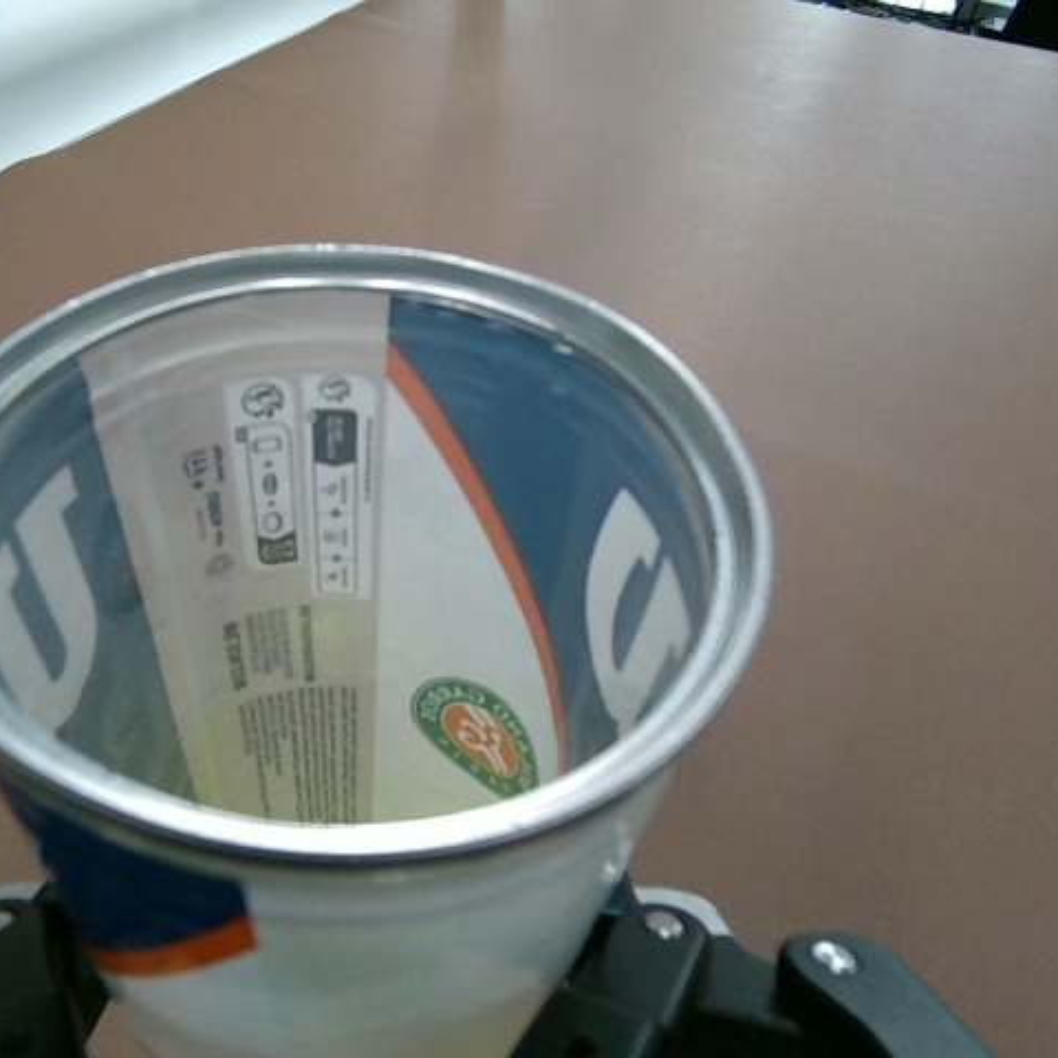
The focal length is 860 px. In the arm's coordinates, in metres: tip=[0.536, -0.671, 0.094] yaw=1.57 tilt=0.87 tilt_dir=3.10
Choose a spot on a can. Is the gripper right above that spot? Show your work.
Can: at (327, 578)
Where the gripper would land: (353, 1013)
Offset right in the picture ≈ -0.006 m
Offset up in the picture ≈ 0.044 m
Picture right, in the arm's axes = (cos(yaw), sin(yaw)) = (cos(1.57), sin(1.57)) = (0.001, 1.000)
Picture up, in the arm's axes = (-sin(yaw), cos(yaw)) = (-1.000, 0.001)
Move = offset right * picture right + offset up * picture up = -0.006 * (0.001, 1.000) + 0.044 * (-1.000, 0.001) = (-0.044, -0.006) m
New position = tip + move = (0.536, -0.671) + (-0.044, -0.006) = (0.492, -0.677) m
Length of the move = sqrt((-0.044)^2 + (-0.006)^2) = 0.044 m
Lined up (within 0.02 m)? 0.044 >= 0.02, so no
